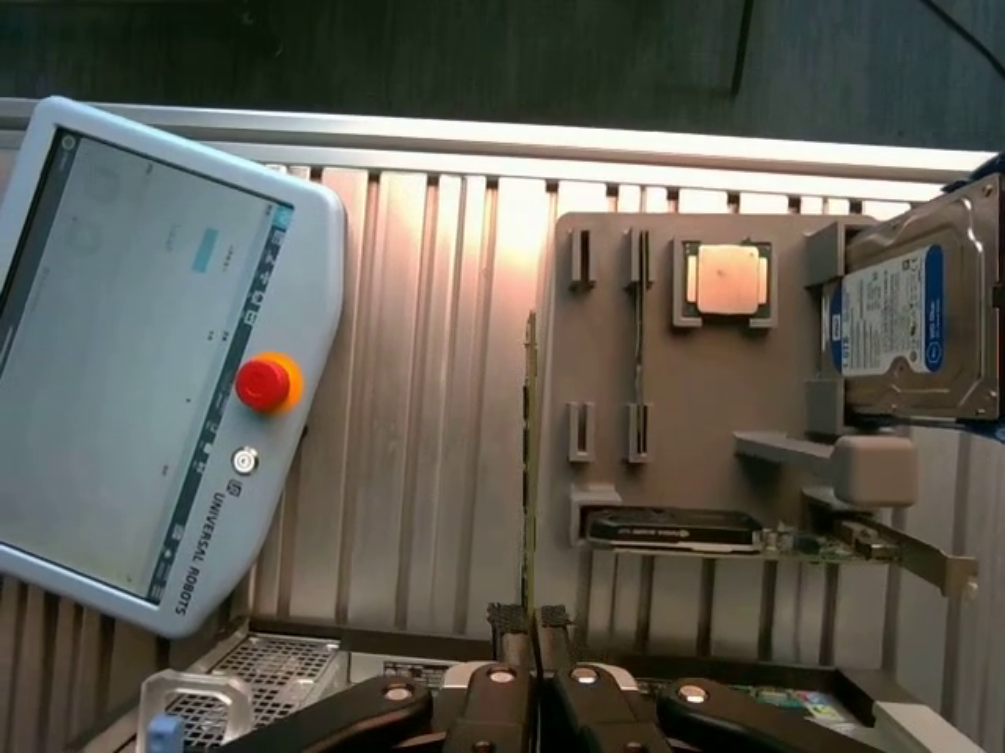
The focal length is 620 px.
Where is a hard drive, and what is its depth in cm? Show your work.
Location: (908, 333)
Edge pixels: (910, 210), (910, 418)
Span in the image = 418 − 210 = 208 px
Physical span ≈ 10.1 cm
Depth = focal length × physical span ÷ span in the image = 620 × 10.1 ÷ 208 = 30.1 cm
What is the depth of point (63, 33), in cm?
128.3
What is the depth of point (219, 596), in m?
0.378
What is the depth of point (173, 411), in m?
0.383
